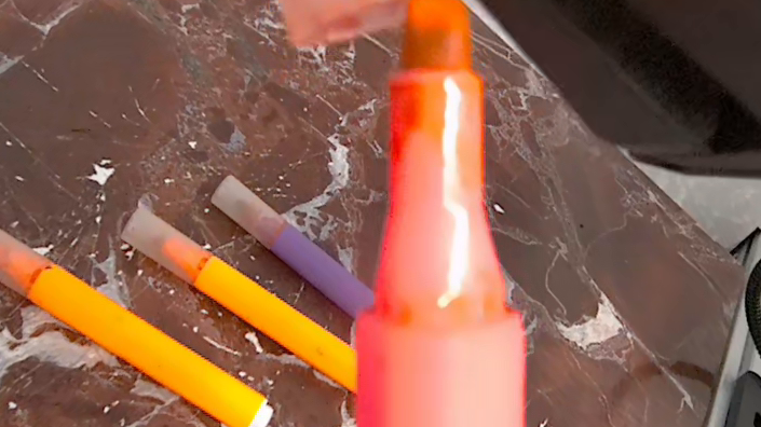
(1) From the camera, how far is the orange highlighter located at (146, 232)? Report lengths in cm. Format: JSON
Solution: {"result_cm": 30.8}
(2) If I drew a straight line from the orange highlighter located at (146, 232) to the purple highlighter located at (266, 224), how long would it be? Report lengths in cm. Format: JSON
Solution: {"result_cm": 5.7}
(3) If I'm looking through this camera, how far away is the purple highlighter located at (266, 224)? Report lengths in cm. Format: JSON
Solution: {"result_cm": 34.6}
